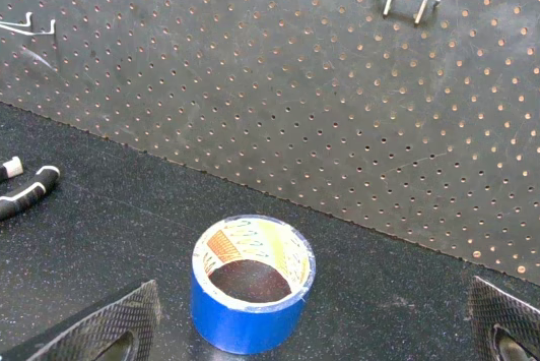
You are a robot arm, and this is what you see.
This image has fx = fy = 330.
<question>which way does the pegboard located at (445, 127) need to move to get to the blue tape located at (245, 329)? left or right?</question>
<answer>Left</answer>
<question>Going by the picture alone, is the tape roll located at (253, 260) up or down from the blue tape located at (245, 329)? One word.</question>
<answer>Up</answer>
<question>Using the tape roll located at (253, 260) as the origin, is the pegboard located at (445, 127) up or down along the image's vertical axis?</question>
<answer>Up</answer>
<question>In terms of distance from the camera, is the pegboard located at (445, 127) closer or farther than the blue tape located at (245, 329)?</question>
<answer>Farther</answer>
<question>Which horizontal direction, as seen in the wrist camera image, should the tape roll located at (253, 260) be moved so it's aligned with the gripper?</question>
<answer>Right</answer>
